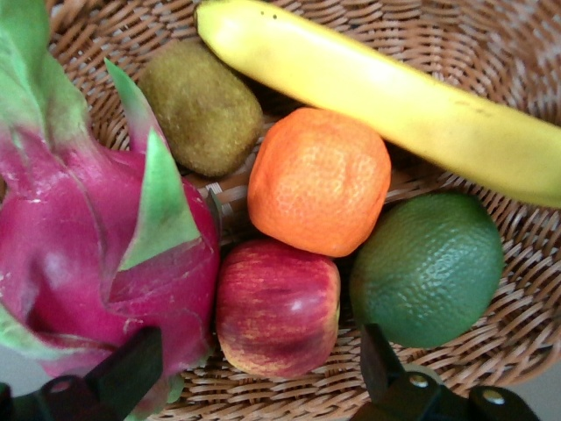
[request] If you packed items into a bag while scanning the picture left to right, would the banana go in after the green fruit at column 209, row 114?
[reply] Yes
[request] If image x increased to the left instead, would the x of the banana minus the x of the apple be positive or negative?
[reply] Negative
[request] Sliding a ruler held flat across the picture from its top edge downward, which of the apple or the banana does the ruler reach first?
[reply] The banana
